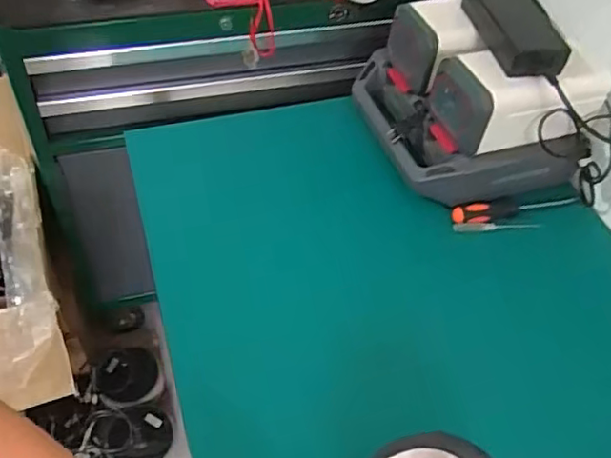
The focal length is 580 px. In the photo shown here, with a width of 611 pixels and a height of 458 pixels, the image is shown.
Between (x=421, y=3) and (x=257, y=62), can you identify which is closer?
(x=421, y=3)

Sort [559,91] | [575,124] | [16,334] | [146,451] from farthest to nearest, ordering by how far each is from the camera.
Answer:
[146,451], [16,334], [575,124], [559,91]

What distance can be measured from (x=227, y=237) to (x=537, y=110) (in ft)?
1.955

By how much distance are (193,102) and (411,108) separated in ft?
1.192

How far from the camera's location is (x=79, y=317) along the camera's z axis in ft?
3.816

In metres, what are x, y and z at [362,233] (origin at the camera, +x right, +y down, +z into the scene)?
(0.110, 0.009, 1.124)

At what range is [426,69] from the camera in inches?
31.62

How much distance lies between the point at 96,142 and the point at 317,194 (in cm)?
39.7

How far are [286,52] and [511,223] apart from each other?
0.442 metres

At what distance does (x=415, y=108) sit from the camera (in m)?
0.844

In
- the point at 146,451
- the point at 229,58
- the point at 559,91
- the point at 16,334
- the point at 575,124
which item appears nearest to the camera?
the point at 559,91

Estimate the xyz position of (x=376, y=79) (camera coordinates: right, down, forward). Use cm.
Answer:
(10.9, -22.9, 88.6)

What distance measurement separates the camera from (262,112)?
0.915 metres

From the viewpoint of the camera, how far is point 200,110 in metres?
0.969

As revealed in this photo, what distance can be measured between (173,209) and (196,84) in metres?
0.232

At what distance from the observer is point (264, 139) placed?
37.93 inches

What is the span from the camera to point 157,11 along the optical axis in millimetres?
815

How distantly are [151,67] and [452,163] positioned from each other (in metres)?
0.478

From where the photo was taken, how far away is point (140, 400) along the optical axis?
1228 mm

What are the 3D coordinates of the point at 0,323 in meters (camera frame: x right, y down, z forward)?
(-0.547, 0.169, 1.008)

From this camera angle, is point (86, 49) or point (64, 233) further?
point (64, 233)

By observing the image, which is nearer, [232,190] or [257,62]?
[257,62]

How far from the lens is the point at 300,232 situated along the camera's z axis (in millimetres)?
1112
